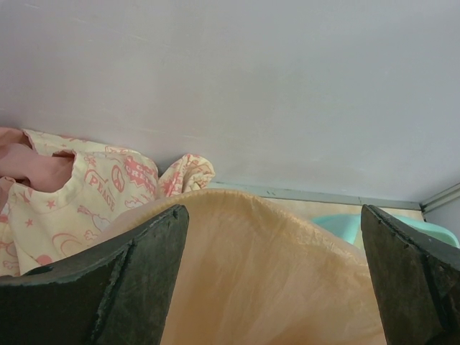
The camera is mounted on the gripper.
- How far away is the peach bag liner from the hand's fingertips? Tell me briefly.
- 4.1 inches in a straight line.
